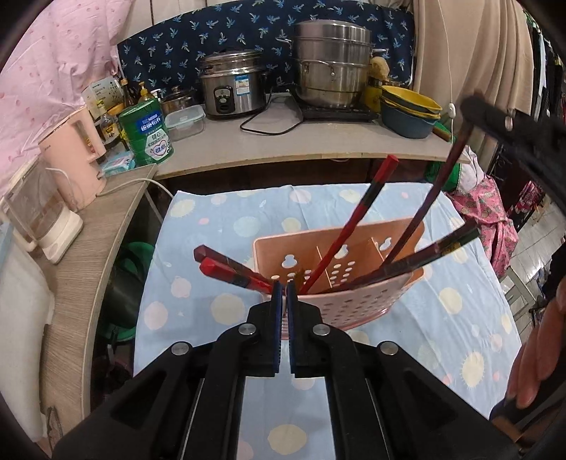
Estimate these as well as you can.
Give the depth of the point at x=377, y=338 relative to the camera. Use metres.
The z-distance from the camera to the point at x=377, y=338 is 0.258 m.
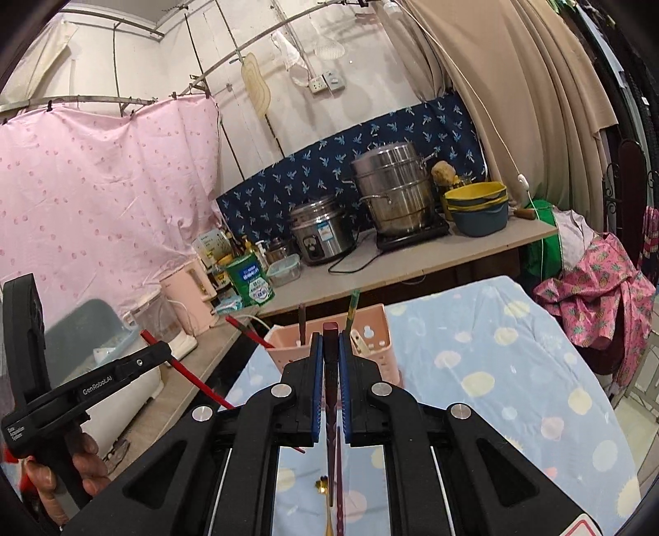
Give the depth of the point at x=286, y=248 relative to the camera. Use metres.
The z-distance from the camera to the point at x=286, y=248 is 1.268 m.
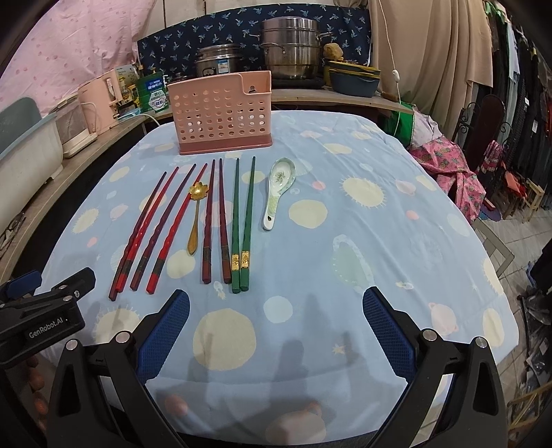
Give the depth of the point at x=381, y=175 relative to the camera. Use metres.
The z-distance from the camera to the point at x=381, y=175 is 0.309 m.
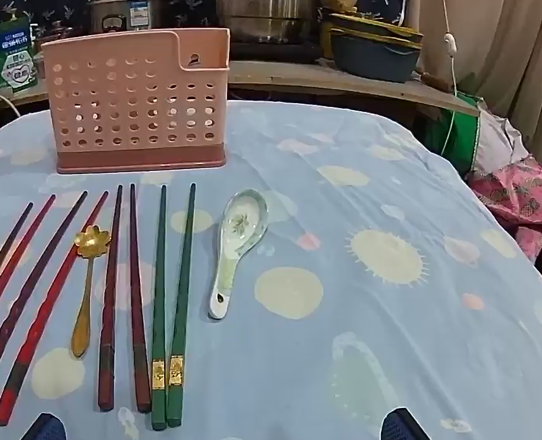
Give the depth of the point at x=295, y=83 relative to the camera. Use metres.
The z-distance from the camera to the point at x=295, y=83 is 0.773 m.
